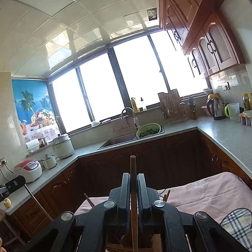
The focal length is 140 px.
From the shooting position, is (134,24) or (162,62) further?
(162,62)

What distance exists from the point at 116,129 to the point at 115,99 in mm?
492

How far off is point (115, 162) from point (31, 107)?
162.1 cm

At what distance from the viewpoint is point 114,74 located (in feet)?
6.85

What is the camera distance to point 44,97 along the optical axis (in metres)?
2.16

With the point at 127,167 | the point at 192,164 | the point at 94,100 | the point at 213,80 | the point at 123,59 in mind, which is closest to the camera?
the point at 192,164

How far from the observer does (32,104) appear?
1.86 m

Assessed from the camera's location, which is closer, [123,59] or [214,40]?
[214,40]

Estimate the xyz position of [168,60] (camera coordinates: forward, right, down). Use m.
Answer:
(1.862, 0.627, -1.020)

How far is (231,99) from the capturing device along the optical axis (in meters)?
1.22

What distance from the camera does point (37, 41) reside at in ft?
3.71

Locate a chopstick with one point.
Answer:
[133, 211]

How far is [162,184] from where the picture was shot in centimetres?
143.2

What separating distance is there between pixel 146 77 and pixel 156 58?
34.7 cm

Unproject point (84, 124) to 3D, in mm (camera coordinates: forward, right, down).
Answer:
(2366, -745, -32)

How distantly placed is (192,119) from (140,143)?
2.448 feet

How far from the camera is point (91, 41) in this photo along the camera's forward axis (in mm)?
1760

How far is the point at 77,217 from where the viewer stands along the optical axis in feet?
0.20
